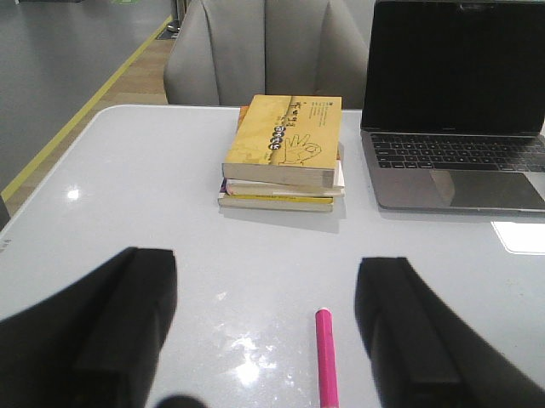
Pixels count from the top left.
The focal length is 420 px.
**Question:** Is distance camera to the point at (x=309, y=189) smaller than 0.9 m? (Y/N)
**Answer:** Y

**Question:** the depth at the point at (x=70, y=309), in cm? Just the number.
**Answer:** 7.9

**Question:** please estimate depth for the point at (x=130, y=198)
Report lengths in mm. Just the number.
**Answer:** 574

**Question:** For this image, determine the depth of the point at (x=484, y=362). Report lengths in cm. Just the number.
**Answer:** 7.2

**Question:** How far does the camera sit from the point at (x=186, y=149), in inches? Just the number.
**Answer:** 26.6

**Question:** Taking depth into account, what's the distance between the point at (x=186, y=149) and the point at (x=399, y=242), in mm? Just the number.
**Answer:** 361

